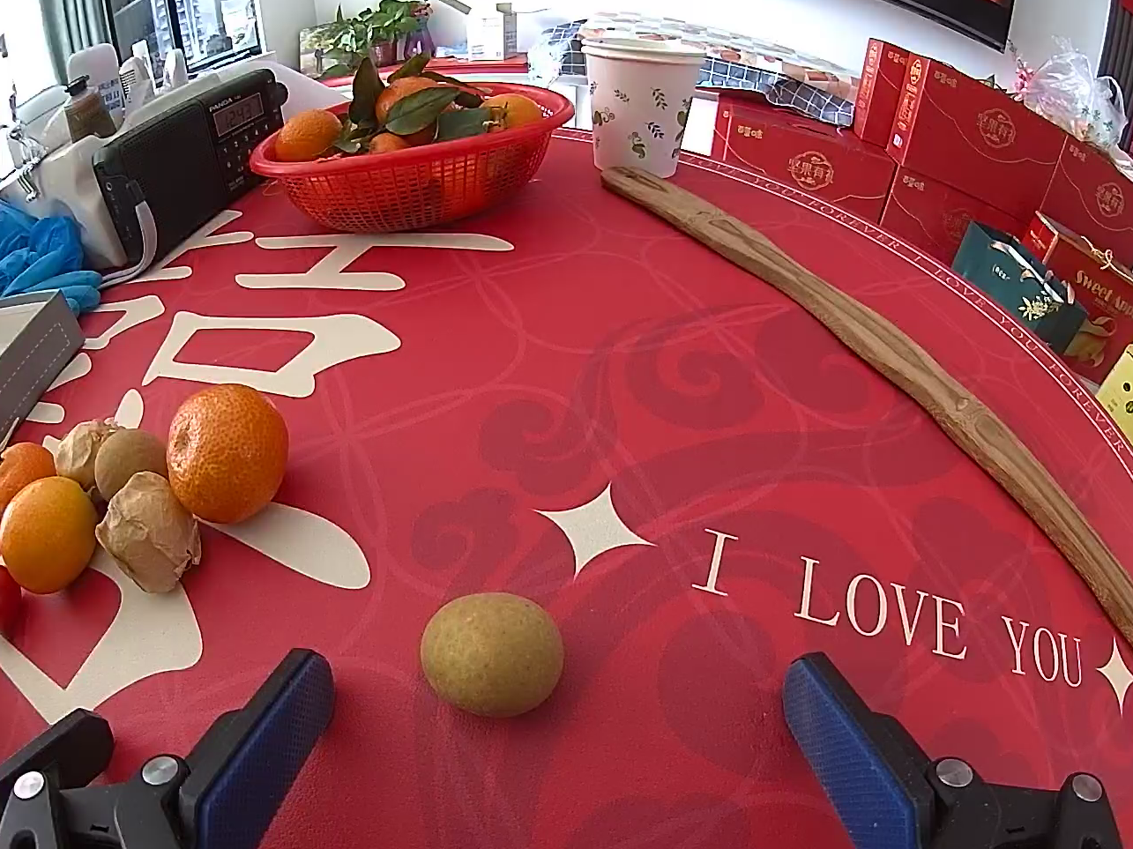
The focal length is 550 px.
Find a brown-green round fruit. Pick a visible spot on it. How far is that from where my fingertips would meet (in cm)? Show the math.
Where the fingertips would meet: at (561, 650), depth ~ 12.9 cm
Brown-green round fruit: at (490, 651), depth ~ 9.5 cm
Forward = object depth - fingertip depth = 9.5 - 12.9 = -3.4 cm
Right of the fingertips ~ -1.3 cm
Down from the fingertips ~ -1.0 cm
Distance = sqrt(forward**2 + right**2 + down**2) = sqrt((-3.4)**2 + (-1.3)**2 + (-1.0)**2) = 3.8 cm
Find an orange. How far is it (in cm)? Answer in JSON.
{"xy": [226, 456], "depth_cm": 11.6}
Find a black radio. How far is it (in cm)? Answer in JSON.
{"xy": [182, 161], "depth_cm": 22.4}
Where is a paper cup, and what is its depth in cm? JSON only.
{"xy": [642, 81], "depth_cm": 22.5}
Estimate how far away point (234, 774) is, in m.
0.065
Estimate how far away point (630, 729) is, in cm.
10.8
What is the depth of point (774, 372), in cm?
17.5
